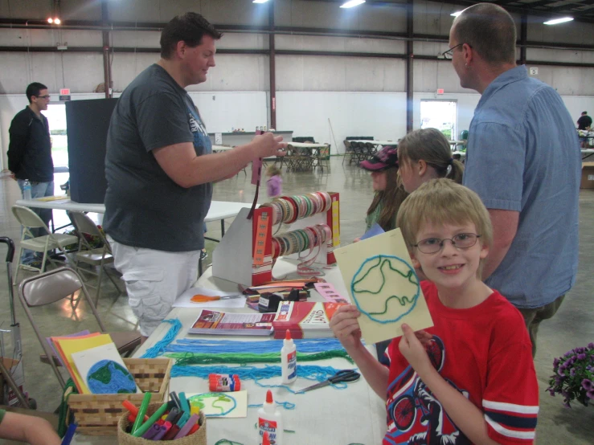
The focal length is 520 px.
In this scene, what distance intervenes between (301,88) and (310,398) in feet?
54.6

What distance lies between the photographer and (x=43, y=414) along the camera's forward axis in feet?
5.79

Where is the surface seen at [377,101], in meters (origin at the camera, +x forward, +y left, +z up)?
(18.17, -2.82, 4.24)

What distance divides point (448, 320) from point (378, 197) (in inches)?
53.2

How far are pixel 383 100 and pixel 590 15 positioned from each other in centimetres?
839

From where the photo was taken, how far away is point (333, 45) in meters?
17.2

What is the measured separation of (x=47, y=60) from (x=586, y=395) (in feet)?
51.4

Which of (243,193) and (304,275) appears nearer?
(304,275)

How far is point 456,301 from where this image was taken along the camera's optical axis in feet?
3.30

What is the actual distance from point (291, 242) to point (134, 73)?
14.5 m

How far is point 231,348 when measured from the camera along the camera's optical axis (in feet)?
5.32

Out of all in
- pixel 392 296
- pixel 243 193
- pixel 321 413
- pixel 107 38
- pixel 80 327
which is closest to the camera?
pixel 392 296

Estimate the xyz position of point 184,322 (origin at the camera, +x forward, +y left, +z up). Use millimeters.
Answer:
(1830, 397, -353)

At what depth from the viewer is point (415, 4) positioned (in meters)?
17.5

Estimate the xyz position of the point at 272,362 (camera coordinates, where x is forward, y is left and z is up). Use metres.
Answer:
(1.53, 0.07, -0.41)

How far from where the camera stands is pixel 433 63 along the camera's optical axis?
18391 millimetres

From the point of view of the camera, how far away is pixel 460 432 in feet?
3.16

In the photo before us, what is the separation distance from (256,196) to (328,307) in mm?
584

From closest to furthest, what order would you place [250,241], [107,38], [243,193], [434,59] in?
[250,241] < [243,193] < [107,38] < [434,59]

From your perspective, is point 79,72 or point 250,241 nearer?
point 250,241

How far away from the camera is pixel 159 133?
1.74 m

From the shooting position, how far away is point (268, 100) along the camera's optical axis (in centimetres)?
1683

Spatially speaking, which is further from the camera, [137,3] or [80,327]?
[137,3]
